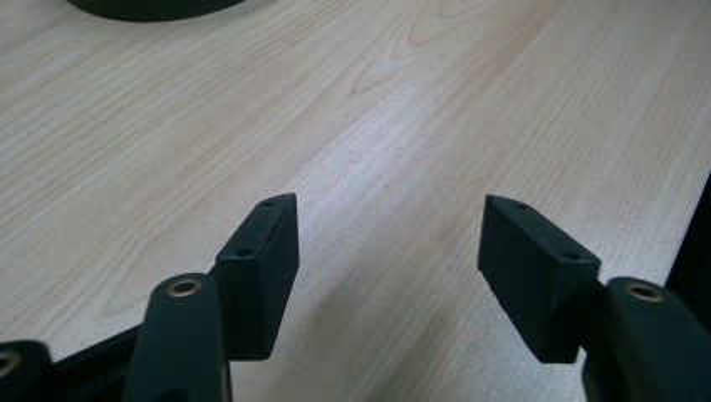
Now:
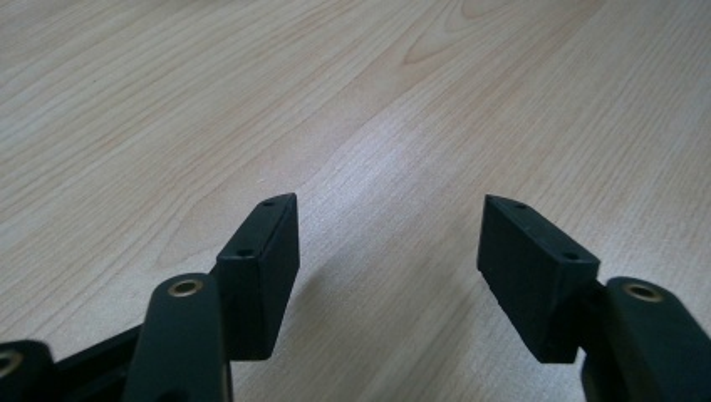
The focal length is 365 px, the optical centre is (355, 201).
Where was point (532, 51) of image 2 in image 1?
[475, 76]
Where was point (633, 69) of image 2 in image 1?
[569, 91]
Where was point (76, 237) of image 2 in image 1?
[23, 288]
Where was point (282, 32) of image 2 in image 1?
[232, 66]
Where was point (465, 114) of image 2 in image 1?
[408, 144]
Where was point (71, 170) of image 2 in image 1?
[18, 218]
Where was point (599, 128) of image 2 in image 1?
[536, 152]
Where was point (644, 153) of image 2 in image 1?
[578, 175]
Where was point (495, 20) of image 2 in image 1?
[440, 46]
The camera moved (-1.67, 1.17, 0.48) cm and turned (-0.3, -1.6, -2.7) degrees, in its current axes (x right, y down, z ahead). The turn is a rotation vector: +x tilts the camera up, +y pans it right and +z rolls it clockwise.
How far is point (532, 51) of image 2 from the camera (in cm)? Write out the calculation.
Match in image 1: (475, 76)
Lens distortion: small
Corrected for the turn = (475, 76) rotated by (0.3, 1.6, 2.7) degrees = (493, 79)
Shift in x = 493 - 532 = -39 px
Pixels from centre = 493 - 355 = 138 px
Depth = (focal length * move right - pixels from centre * move ahead) / shift = (365 * (-1.67) - 138 * 0.48) / (-39) = (-609.55 - 66.24) / (-39) = -675.79 / (-39) = 17.3 cm
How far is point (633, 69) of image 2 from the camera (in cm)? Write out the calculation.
Match in image 1: (569, 91)
Lens distortion: small
Corrected for the turn = (569, 91) rotated by (0.3, 1.6, 2.7) degrees = (588, 98)
Shift in x = 588 - 633 = -45 px
Pixels from centre = 588 - 355 = 233 px
Depth = (focal length * move right - pixels from centre * move ahead) / shift = (365 * (-1.67) - 233 * 0.48) / (-45) = (-609.55 - 111.84) / (-45) = -721.39 / (-45) = 16.0 cm
